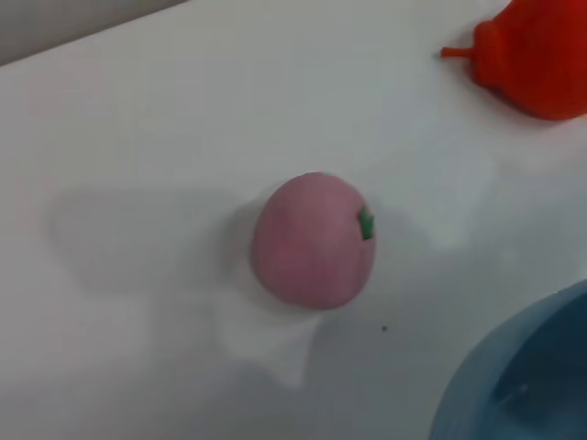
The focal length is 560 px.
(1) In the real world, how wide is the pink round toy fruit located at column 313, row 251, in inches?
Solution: Approx. 2.2 inches
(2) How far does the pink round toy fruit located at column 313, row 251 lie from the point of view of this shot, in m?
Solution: Approx. 0.237 metres
